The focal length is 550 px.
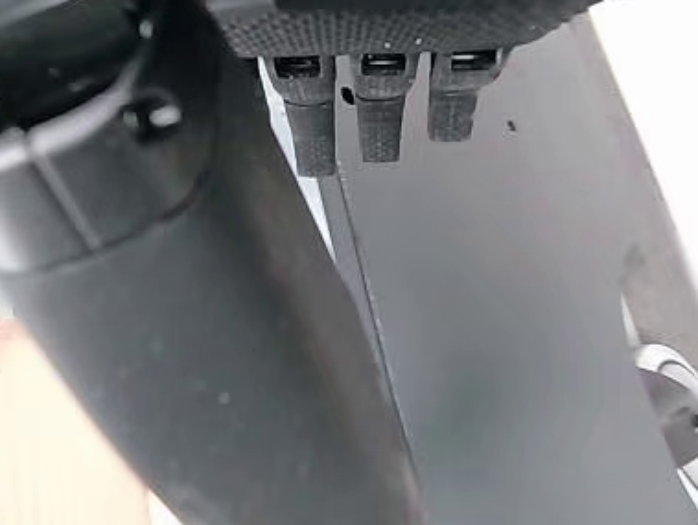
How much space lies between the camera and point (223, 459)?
73 mm

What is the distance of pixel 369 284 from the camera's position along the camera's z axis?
30.6 cm

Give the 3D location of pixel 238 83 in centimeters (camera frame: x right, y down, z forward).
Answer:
(-1.3, -2.1, 6.2)

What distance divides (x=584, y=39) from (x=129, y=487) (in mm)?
595

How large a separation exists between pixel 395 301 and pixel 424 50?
0.24 metres

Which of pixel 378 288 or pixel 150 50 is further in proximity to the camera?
pixel 378 288

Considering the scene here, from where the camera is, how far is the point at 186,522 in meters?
0.08

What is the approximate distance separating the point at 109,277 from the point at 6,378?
21.9 cm

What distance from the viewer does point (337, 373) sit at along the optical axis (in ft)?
0.25

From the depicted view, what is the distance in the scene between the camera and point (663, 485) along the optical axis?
1.422 feet

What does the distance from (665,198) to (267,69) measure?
526mm

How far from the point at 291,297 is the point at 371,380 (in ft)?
0.08

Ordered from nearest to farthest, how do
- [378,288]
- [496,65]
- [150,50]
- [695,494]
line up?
[150,50] → [496,65] → [378,288] → [695,494]

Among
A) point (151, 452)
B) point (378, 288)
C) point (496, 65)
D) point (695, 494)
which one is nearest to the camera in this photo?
point (151, 452)

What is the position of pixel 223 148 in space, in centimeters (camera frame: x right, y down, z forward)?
(-1.4, -1.3, 5.9)

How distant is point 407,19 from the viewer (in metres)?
0.07

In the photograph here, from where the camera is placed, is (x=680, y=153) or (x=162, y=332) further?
(x=680, y=153)

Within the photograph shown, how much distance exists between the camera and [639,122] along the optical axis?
55.2 cm

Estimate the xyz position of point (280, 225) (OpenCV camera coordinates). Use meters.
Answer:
(-0.009, -0.005, 0.068)

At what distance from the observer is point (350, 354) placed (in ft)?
0.26

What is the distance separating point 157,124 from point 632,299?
519 millimetres

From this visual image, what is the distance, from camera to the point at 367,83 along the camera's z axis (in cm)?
13.4

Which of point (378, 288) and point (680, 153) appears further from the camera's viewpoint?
point (680, 153)
